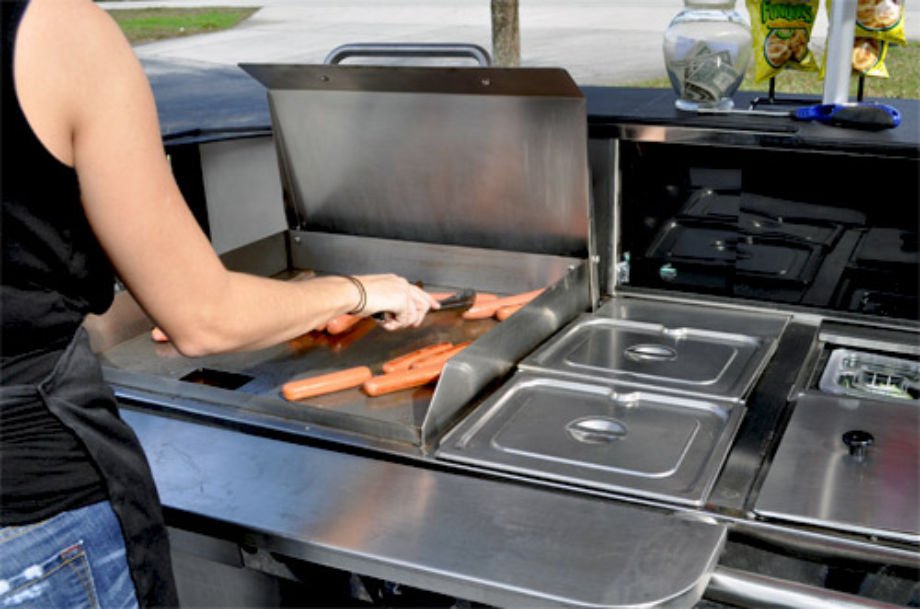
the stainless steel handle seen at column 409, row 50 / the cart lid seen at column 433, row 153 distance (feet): 0.5
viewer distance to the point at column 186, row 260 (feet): 4.7
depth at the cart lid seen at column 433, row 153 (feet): 6.8
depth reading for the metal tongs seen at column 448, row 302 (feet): 6.5
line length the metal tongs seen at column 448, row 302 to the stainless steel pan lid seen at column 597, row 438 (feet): 1.3
